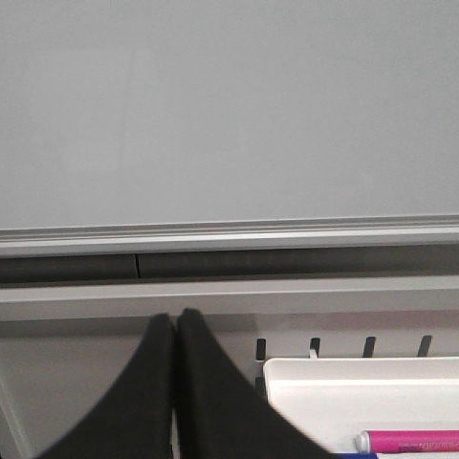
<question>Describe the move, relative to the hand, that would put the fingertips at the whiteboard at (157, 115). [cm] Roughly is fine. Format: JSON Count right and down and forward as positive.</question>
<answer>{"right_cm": -1, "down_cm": -3, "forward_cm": 17}</answer>
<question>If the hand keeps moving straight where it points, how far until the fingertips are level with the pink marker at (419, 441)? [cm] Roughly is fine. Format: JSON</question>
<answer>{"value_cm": 15}</answer>
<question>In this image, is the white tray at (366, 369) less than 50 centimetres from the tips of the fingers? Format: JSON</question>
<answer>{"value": true}</answer>
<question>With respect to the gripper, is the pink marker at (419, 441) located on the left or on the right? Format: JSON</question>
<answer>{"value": "right"}</answer>
